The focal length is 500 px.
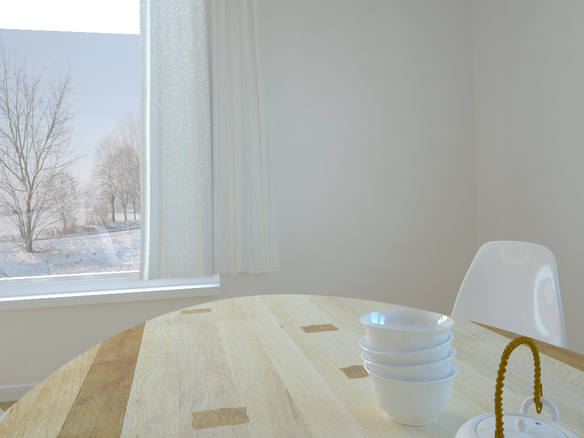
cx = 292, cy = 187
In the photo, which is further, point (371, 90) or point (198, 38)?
point (371, 90)

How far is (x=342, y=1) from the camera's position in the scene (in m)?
3.14

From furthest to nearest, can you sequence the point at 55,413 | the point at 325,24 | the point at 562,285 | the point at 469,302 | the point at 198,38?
the point at 325,24, the point at 198,38, the point at 562,285, the point at 469,302, the point at 55,413

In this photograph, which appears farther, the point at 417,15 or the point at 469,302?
the point at 417,15

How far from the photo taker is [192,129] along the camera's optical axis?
283 centimetres

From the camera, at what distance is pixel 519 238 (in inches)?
115

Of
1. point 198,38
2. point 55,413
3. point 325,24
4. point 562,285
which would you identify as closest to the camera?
point 55,413

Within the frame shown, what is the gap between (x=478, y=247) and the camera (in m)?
3.33

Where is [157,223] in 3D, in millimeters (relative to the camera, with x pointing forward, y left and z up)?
(2807, 747, -204)

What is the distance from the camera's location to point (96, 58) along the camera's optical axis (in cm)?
290

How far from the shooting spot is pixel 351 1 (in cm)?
315

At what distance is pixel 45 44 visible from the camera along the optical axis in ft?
9.31

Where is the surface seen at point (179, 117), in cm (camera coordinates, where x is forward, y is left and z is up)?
(281, 63, 39)

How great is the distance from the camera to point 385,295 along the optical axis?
3188 mm

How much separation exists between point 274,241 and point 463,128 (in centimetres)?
147

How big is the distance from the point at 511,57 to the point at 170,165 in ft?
6.79

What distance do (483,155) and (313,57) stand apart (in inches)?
49.6

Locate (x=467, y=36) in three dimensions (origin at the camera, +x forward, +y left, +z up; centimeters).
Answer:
(333, -116, 99)

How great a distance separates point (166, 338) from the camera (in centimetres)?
129

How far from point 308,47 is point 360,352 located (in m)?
2.30

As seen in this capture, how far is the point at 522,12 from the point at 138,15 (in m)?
2.21

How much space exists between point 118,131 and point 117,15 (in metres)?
0.67

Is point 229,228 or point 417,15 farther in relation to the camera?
point 417,15
